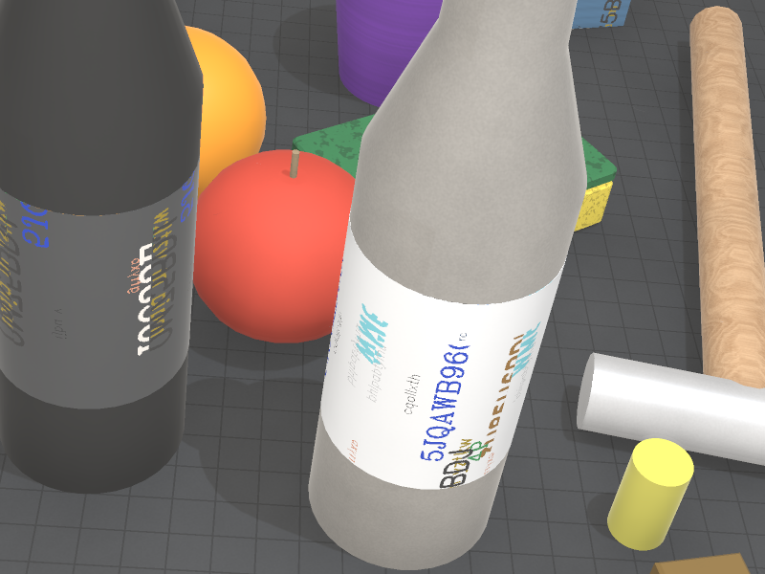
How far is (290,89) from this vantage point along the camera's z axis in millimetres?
616

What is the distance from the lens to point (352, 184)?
48.0 centimetres

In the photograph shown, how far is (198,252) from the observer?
0.471 m

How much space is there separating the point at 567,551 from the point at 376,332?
4.74 inches

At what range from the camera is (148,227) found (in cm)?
37.5

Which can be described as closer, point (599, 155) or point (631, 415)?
point (631, 415)

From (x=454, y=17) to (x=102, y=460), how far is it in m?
0.188

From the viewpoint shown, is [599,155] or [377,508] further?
[599,155]

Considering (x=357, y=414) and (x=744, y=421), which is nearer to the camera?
(x=357, y=414)

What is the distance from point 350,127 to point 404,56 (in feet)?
0.182

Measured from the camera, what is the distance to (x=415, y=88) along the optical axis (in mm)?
340

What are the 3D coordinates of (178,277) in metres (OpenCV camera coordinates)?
(-0.058, -0.003, 0.400)

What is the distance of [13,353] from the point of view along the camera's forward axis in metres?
0.407

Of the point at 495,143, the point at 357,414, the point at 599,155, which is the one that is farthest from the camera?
the point at 599,155

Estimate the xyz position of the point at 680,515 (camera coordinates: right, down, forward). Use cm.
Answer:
(9.9, 7.6, 46.7)

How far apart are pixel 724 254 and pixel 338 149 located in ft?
0.503

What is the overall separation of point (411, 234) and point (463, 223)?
0.048ft

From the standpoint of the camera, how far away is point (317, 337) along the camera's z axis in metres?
0.485

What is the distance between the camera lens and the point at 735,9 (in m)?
0.721

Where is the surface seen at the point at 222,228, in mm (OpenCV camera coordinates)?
(-53, -19, 463)

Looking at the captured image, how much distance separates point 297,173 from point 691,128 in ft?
0.781

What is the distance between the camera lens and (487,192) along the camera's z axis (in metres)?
0.338

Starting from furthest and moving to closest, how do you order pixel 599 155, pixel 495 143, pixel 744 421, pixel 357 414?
1. pixel 599 155
2. pixel 744 421
3. pixel 357 414
4. pixel 495 143
